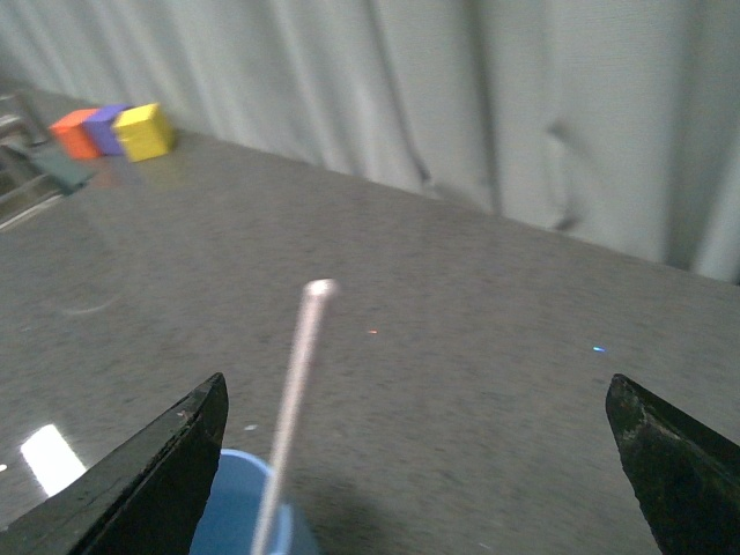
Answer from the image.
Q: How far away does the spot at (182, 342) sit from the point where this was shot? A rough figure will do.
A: Maybe 43 centimeters.
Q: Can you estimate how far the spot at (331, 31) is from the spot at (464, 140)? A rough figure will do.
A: About 17 centimeters.
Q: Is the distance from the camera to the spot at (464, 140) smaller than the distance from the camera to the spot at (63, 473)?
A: no
